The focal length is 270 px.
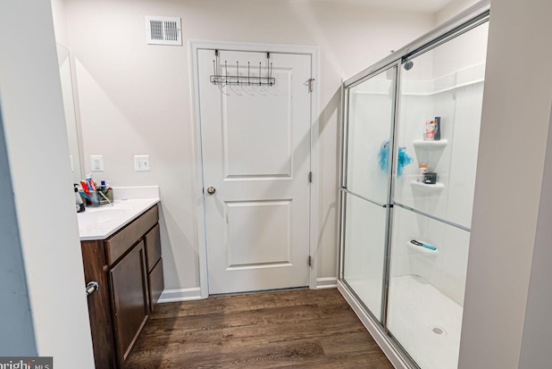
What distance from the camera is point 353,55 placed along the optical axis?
7.28ft

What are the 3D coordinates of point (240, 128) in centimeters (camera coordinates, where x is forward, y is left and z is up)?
(215, 28, 45)

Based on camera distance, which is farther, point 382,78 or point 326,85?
point 326,85

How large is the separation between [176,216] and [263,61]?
1.42 meters

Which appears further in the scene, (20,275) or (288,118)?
(288,118)

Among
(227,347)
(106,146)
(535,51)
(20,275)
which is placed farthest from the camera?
(106,146)

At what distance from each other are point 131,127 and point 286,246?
5.13ft

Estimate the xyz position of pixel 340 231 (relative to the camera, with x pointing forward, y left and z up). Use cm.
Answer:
(238, -58, -42)

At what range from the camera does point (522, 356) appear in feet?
2.26

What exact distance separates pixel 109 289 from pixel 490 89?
5.61ft

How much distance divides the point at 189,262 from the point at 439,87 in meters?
2.39

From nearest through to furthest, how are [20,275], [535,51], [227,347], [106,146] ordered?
1. [20,275]
2. [535,51]
3. [227,347]
4. [106,146]

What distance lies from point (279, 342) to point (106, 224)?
4.18 ft

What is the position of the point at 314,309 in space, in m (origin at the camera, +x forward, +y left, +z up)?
(2.11, -0.31, -0.99)

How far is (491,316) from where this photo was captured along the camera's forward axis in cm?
77

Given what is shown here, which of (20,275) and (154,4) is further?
(154,4)

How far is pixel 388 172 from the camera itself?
5.65 ft

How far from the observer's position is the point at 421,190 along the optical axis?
2.00 m

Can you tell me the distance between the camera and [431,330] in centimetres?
168

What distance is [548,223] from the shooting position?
63 centimetres

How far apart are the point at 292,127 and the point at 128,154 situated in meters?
1.30

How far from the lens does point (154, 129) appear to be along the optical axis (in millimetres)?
2063

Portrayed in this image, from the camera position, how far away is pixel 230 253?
228cm
